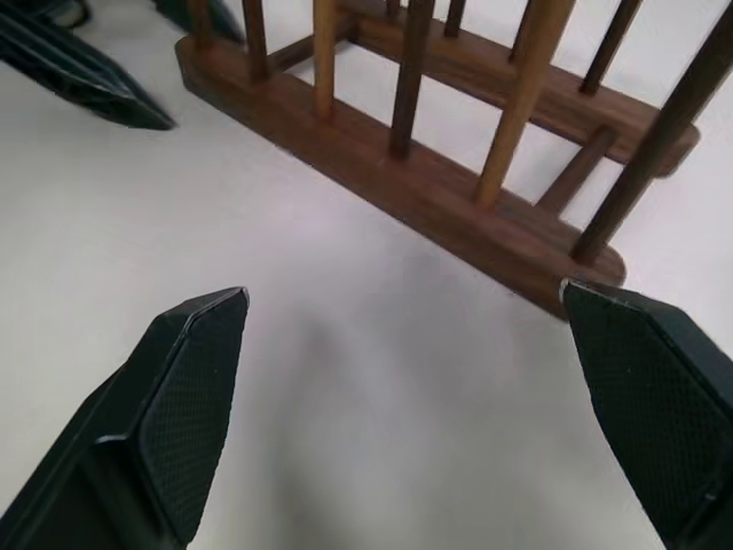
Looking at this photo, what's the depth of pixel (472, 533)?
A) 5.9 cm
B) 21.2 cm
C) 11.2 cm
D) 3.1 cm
C)
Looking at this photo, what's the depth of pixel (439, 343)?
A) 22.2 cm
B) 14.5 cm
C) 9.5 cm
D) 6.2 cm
B)
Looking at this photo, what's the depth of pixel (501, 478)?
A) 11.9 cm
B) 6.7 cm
A)
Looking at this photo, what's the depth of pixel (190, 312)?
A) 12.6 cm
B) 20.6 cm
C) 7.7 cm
C)
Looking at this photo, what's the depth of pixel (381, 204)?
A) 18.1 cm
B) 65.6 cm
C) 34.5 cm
A)
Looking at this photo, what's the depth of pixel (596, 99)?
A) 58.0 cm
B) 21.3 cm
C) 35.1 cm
B)
